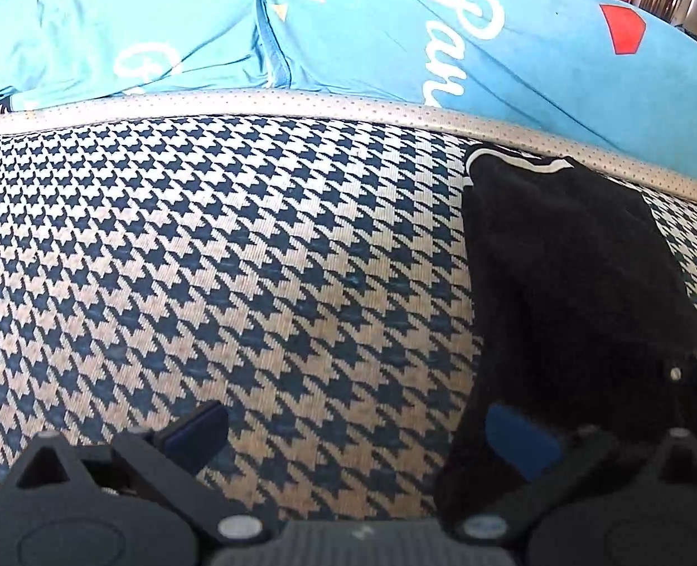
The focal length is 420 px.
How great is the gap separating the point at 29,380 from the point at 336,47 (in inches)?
13.52

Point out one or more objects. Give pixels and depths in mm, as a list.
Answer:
- navy-and-cream houndstooth cushion (186,268): 231 mm
- bright blue printed cover (381,23): 311 mm

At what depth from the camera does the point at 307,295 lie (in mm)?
227

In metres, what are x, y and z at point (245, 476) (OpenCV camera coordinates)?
(-0.046, 0.085, 0.165)

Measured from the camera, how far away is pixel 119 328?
0.205 meters

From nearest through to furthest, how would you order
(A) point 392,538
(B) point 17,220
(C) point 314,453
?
(A) point 392,538 < (C) point 314,453 < (B) point 17,220

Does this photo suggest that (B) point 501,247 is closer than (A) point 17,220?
Yes

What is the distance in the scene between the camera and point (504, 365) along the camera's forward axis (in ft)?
0.628

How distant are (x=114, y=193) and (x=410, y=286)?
0.730ft

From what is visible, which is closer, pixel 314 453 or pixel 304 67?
pixel 314 453

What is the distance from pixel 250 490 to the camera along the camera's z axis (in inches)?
6.35

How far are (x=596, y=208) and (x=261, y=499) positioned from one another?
278 mm

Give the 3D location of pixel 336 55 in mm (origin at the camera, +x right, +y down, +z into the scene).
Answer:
(-12, -202, 329)

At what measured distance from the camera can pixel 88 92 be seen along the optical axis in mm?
337

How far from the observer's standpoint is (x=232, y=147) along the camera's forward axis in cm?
30.3

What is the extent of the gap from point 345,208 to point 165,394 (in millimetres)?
158

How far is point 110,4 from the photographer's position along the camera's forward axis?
0.292 m

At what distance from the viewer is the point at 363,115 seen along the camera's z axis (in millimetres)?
334
